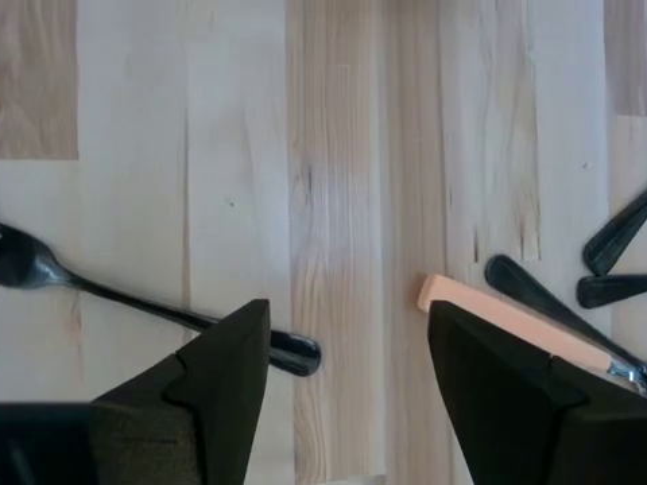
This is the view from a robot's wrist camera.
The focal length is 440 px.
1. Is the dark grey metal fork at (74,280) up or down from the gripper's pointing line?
down
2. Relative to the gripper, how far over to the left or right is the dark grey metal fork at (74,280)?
left 4.2 in
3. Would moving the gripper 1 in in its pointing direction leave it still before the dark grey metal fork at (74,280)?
yes
